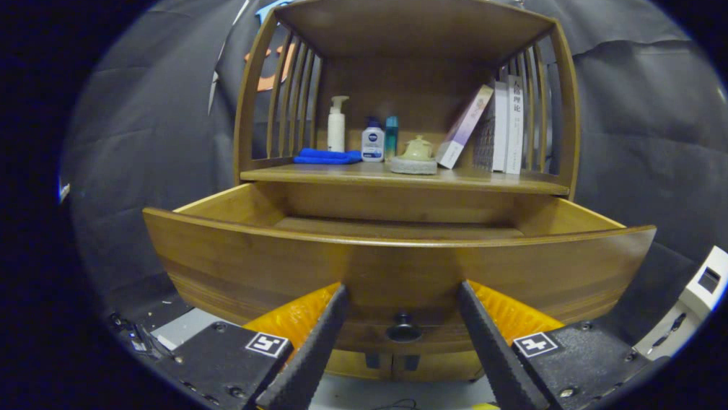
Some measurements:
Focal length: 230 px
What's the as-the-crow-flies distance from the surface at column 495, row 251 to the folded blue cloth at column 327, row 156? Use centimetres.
About 45.7 centimeters.
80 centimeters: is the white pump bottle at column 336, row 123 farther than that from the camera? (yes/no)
No.
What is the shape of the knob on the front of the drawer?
The knob is round.
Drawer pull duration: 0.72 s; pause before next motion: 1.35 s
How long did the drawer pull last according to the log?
The drawer pull lasted 0.72 s.
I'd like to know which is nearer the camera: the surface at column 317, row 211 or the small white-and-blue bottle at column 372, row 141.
The surface at column 317, row 211 is in front.
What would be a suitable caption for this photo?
A robotic gripper faces a wooden cabinet with an open drawer and a shelf of toiletries and books.
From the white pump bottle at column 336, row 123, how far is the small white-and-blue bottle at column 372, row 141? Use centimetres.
Looks like 11.1 centimeters.
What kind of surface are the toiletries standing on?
A brown wooden shelf
